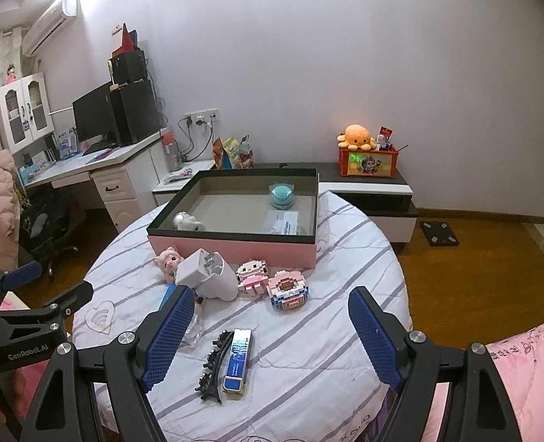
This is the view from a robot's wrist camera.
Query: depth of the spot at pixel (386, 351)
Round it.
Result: It's roughly 7cm from the lens.
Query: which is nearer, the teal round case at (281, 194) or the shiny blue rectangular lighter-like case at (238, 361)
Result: The shiny blue rectangular lighter-like case is in front.
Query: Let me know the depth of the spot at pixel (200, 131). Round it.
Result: The camera is 144cm from the spot at pixel (200, 131).
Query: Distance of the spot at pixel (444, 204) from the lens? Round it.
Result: Roughly 147cm from the viewpoint.
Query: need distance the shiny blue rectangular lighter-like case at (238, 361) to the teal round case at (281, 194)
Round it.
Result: That's roughly 33cm.
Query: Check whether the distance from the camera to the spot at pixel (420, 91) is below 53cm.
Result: no
